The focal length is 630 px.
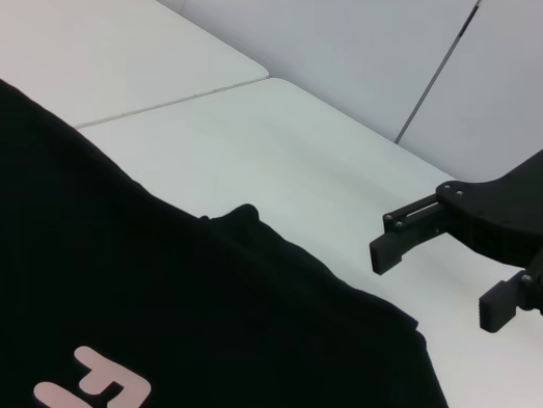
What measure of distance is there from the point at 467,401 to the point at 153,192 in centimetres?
28.5

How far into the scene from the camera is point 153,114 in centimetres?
63.7

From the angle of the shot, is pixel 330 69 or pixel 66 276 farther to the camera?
pixel 330 69

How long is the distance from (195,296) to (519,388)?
26.9cm

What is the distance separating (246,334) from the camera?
16.30 inches

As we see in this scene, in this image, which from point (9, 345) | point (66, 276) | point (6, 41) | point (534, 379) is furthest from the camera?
point (6, 41)

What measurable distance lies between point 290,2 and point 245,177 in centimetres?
39.7

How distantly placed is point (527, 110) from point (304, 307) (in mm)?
512

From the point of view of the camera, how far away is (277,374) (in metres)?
0.40

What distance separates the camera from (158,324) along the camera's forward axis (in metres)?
0.39

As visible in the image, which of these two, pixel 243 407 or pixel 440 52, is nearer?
pixel 243 407

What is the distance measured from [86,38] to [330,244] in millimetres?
380

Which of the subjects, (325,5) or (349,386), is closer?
(349,386)

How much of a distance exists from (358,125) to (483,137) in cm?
16.5

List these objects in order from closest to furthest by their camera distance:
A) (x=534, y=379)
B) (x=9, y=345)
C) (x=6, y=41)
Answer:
(x=9, y=345) → (x=534, y=379) → (x=6, y=41)

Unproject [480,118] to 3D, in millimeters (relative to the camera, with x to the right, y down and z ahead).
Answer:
(276, -113, 851)

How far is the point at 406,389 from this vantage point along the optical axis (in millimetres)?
439

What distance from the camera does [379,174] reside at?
764mm

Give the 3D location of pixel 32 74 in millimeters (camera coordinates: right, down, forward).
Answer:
(-227, -123, 596)

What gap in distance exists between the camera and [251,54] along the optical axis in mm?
946

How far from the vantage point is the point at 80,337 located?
357 millimetres

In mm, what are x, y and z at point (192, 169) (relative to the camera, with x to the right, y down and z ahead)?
(-72, -31, 576)

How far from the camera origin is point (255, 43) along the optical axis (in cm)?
94.1
